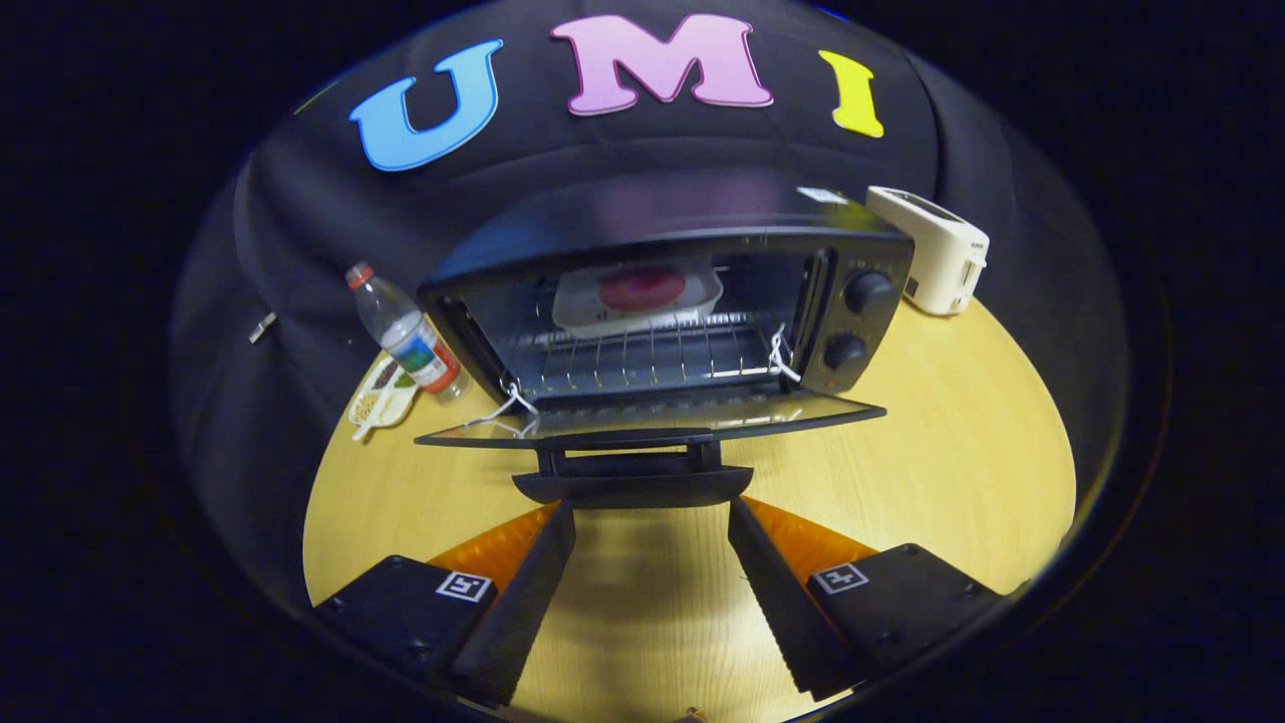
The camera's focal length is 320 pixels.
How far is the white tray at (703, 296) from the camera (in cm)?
34.1
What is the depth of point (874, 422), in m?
0.232
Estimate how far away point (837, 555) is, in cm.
7.5
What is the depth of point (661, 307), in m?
0.317
